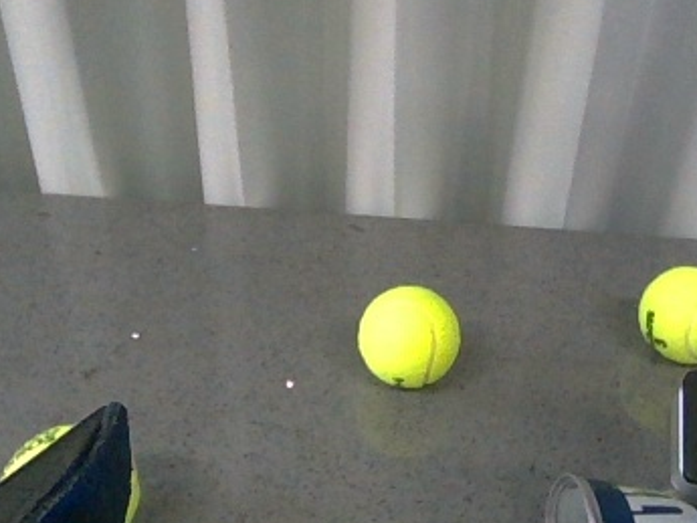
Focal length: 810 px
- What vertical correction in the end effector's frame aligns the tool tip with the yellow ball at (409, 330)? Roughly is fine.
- down by 9 inches
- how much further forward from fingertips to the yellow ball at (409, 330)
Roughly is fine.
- 14 inches
